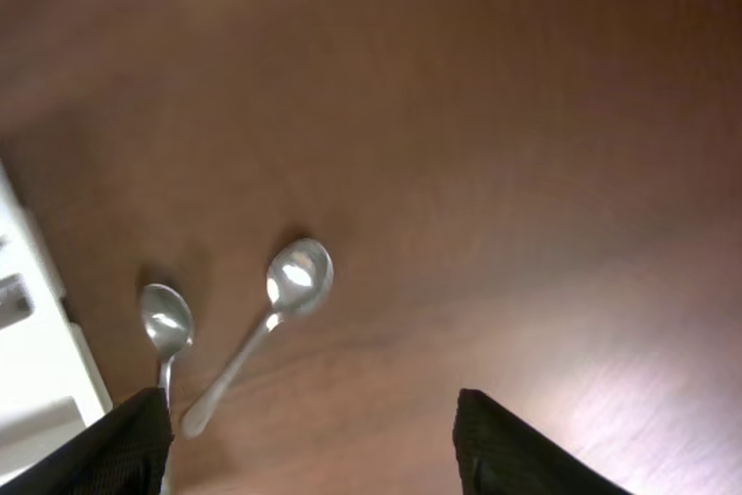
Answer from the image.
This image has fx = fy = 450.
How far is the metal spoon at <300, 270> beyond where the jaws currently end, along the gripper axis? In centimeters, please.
22

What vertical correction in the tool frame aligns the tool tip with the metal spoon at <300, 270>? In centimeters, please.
down: 8

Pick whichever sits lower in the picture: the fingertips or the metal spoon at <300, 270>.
the fingertips

